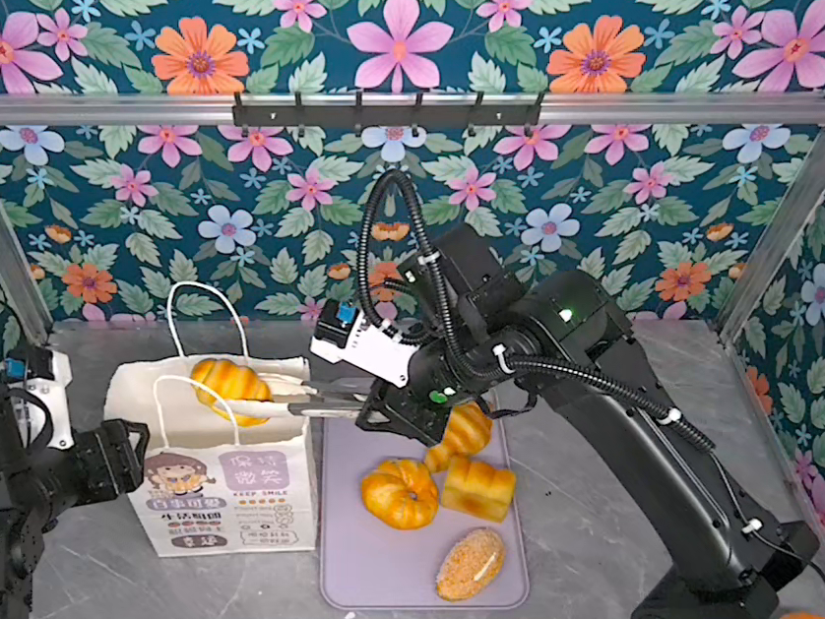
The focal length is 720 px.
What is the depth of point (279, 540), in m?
0.95
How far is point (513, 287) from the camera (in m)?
0.55
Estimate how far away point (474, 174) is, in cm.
105.4
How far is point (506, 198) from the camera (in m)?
1.08
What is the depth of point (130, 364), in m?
0.82
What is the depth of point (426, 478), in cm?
101.7
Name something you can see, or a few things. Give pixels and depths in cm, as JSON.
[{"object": "oval seeded bread", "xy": [473, 562], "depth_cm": 90.3}, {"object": "round pumpkin bread", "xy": [401, 493], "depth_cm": 98.1}]
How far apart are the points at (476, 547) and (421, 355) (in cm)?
39.0
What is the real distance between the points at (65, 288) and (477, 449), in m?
0.73
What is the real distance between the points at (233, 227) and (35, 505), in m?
0.65
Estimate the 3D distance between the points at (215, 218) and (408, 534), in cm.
55.6
